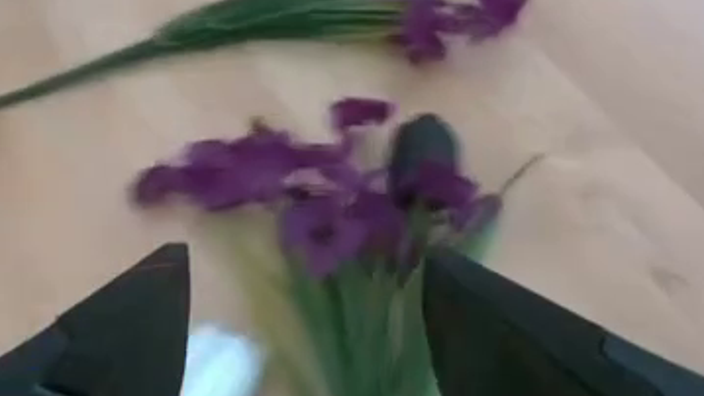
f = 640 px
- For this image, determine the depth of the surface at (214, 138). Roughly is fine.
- 33 centimetres
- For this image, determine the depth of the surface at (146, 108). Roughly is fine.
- 33 centimetres
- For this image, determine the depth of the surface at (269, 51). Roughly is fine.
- 36 centimetres
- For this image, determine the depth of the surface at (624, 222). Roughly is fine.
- 33 centimetres
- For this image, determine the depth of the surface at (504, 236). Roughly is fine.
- 32 centimetres
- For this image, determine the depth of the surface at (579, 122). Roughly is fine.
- 35 centimetres
